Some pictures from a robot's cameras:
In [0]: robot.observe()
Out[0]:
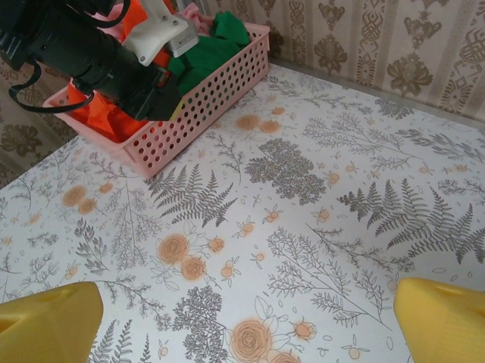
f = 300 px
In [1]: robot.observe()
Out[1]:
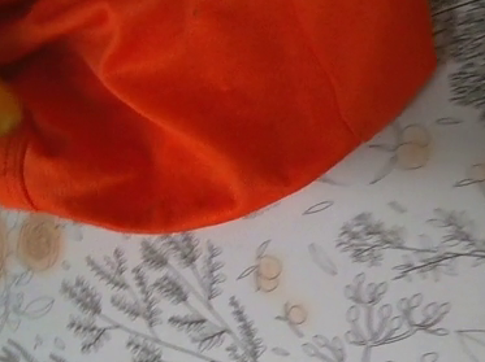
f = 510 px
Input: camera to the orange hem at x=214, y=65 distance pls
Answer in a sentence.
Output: It's about 18 cm away.
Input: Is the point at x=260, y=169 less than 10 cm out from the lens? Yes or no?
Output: no
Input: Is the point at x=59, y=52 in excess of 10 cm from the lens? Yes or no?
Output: yes
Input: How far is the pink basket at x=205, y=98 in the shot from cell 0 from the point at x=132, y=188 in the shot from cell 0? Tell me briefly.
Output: Close to 18 cm.
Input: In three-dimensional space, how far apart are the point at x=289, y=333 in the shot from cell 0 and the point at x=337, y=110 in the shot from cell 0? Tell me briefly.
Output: Around 33 cm, point to point.
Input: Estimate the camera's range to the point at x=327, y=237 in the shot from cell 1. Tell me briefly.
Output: Roughly 18 cm from the viewpoint.
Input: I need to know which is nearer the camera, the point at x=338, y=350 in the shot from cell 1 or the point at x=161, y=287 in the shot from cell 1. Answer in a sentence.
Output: The point at x=338, y=350 in the shot from cell 1 is in front.
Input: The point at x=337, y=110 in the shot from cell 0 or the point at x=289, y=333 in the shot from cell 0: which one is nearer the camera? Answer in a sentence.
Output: It's the point at x=289, y=333 in the shot from cell 0.
